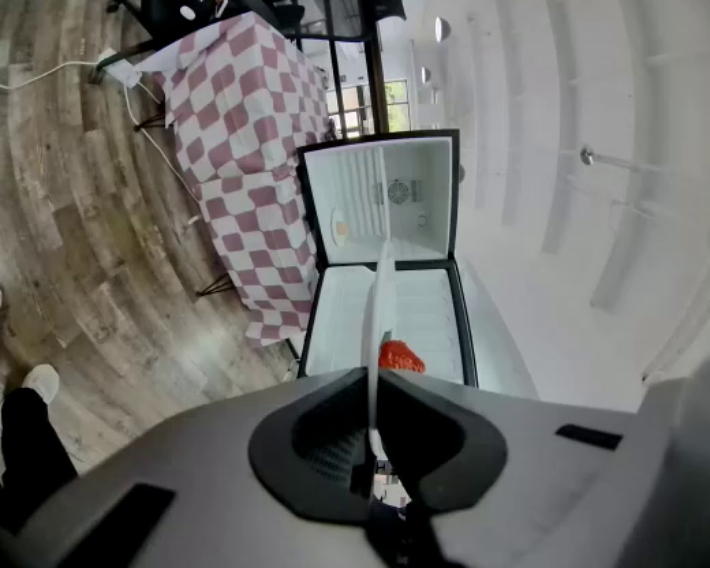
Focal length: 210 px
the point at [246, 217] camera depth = 56.4 centimetres.
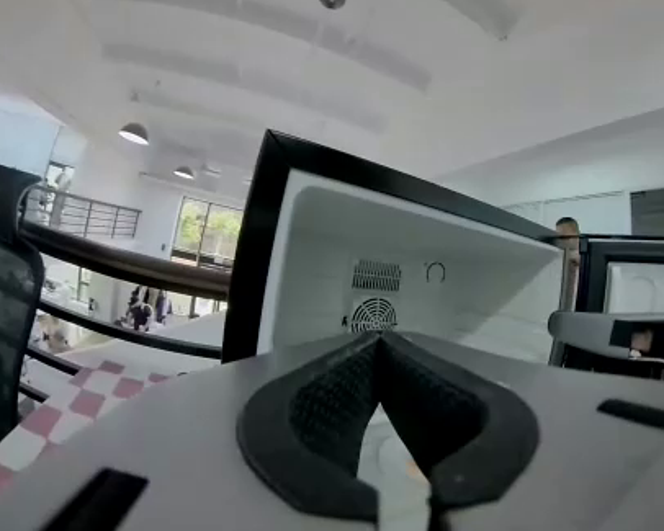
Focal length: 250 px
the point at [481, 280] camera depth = 38.5 centimetres.
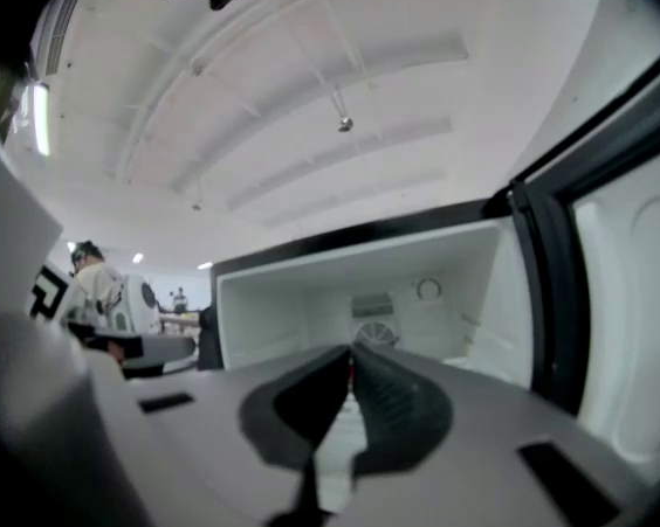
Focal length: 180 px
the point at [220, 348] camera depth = 23.6 centimetres.
